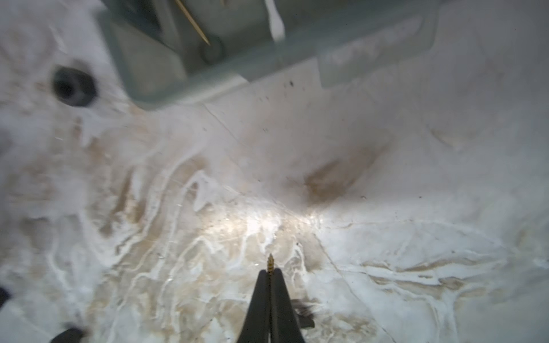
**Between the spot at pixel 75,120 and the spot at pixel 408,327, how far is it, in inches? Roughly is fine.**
11 in

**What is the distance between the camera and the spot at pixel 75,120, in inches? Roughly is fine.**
5 in

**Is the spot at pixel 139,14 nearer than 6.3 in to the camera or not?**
Yep

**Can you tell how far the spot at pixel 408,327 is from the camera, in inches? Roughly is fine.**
6 in

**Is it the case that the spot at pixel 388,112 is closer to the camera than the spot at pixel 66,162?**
Yep

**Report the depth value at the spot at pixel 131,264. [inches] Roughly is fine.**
6 in

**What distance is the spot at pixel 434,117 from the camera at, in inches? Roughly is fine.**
4 in

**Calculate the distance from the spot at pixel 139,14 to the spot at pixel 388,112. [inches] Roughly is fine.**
5 in

